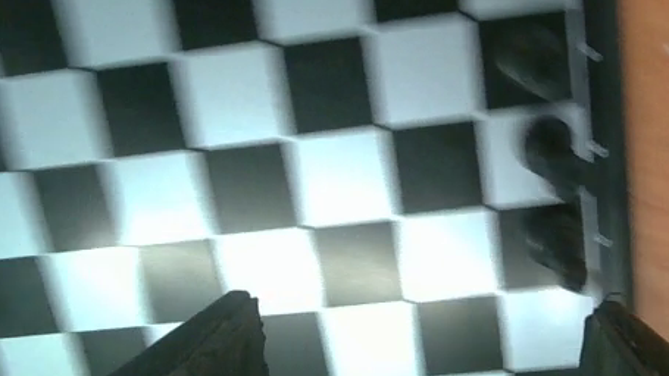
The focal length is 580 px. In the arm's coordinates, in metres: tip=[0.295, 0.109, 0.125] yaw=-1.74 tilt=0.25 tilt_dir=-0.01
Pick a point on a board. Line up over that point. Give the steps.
Board: pixel (244, 38)
Spot straight below the gripper: (442, 168)
Error right in the picture ≈ -0.063 m
Error up in the picture ≈ 0.042 m
Picture right, in the arm's axes = (cos(yaw), sin(yaw)) = (cos(-1.74), sin(-1.74)) = (-0.168, -0.986)
Picture up, in the arm's axes = (-sin(yaw), cos(yaw)) = (0.986, -0.168)
Move = error right × picture right + error up × picture up = -0.063 × (-0.168, -0.986) + 0.042 × (0.986, -0.168) = (0.052, 0.055) m
Target = tip + move = (0.295, 0.109) + (0.052, 0.055) = (0.347, 0.164) m
Length of the move = √(0.052² + 0.055²) = 0.076 m
Lined up before the move (within 0.02 m)? 0.076 ≥ 0.02, so no
